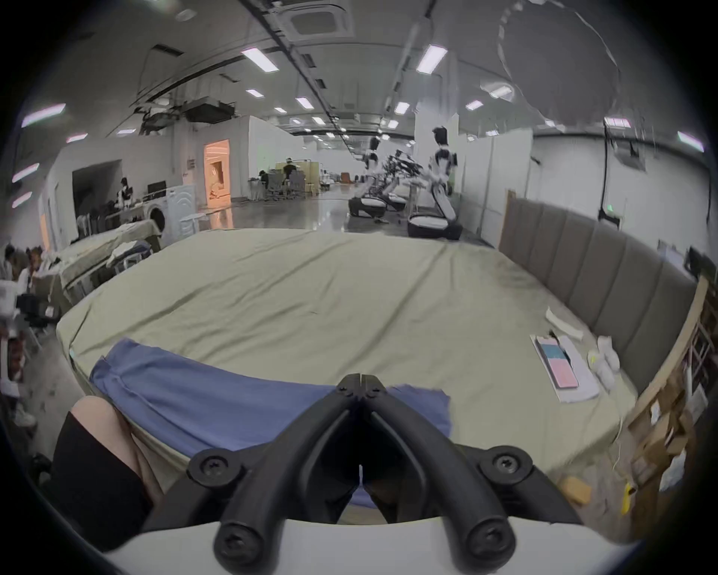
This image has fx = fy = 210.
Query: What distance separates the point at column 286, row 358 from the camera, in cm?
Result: 35.2 cm
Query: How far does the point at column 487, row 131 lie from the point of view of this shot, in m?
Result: 6.794 m
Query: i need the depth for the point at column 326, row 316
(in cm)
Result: 47.5 cm
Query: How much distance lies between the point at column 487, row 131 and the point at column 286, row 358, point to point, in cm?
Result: 1135.9 cm
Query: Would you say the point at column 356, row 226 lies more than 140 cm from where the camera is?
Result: yep
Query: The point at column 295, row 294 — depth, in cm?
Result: 54.7 cm
